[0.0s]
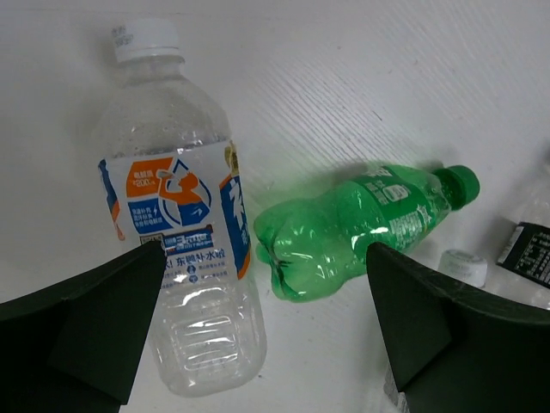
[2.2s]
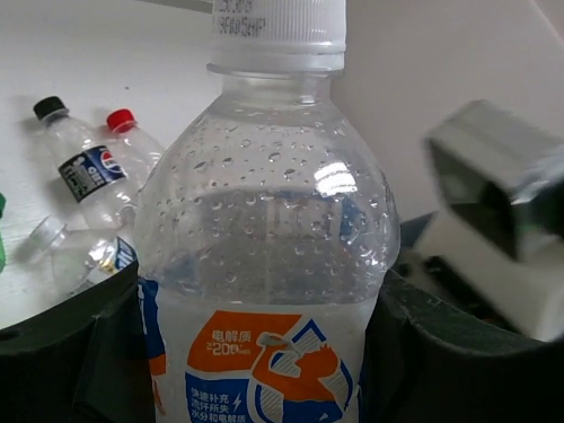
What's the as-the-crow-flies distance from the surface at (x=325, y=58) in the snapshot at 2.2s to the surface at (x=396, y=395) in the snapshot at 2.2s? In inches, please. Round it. Approximately 3 inches.
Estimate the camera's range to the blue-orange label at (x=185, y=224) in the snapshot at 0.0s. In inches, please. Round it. Approximately 6 inches.
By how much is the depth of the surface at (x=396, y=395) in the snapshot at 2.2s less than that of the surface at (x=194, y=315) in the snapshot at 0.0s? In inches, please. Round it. 4 inches.
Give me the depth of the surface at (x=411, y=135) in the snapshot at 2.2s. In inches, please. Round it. Approximately 35 inches.
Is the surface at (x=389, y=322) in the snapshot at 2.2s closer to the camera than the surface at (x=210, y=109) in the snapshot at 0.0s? Yes.
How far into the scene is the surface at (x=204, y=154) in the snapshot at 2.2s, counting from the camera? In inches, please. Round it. Approximately 4 inches.
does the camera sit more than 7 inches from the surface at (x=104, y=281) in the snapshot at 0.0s No.
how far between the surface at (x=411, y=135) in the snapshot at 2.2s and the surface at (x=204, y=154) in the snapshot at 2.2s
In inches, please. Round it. Approximately 33 inches.
